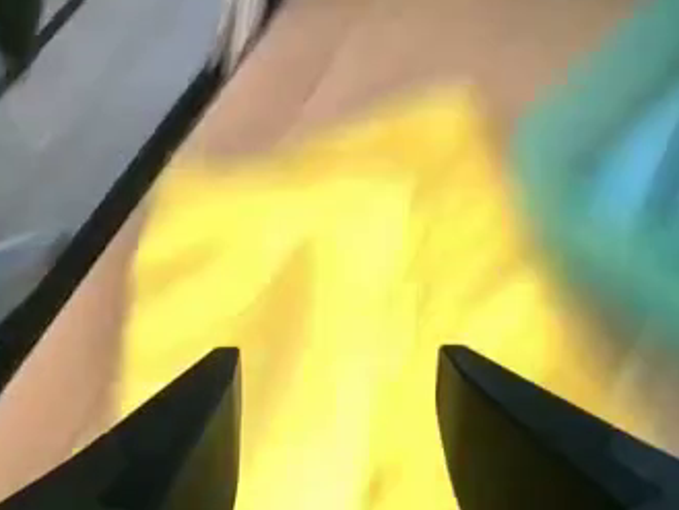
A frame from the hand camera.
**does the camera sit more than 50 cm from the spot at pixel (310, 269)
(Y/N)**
N.

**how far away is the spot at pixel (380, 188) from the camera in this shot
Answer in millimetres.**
280 mm or so.

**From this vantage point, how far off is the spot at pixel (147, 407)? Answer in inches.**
I'd estimate 3.2 in.

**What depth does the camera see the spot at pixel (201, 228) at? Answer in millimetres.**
The depth is 286 mm.

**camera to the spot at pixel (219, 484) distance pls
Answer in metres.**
Close to 0.086 m.

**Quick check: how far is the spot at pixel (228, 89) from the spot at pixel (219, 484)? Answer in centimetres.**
I'd say 29.4 cm.

